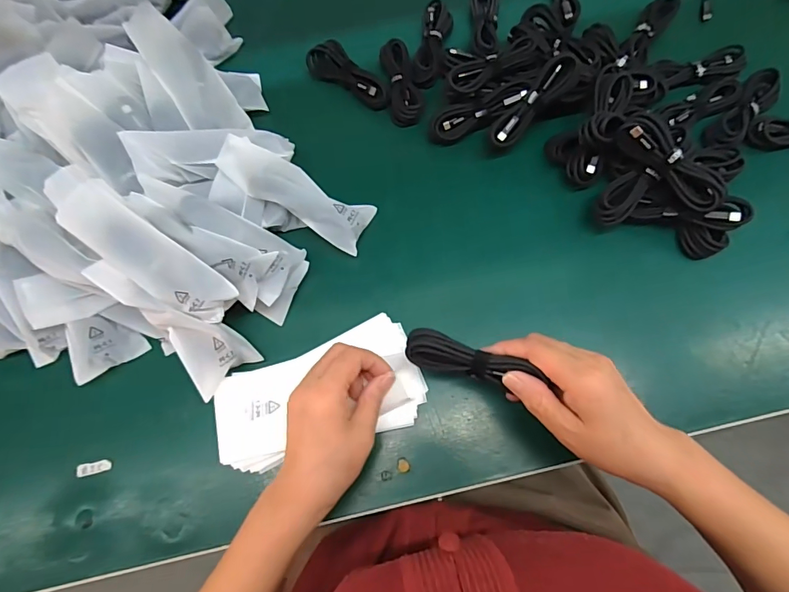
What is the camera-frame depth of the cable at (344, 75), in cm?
48.3
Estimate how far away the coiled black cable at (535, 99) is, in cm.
42.3
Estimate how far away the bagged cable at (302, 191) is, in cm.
40.6
